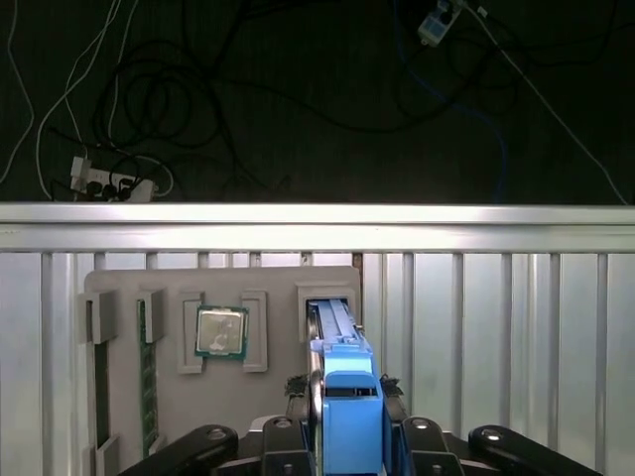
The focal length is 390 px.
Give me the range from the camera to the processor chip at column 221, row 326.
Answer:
Approximately 28.1 centimetres.
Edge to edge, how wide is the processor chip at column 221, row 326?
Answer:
3.6 centimetres wide.
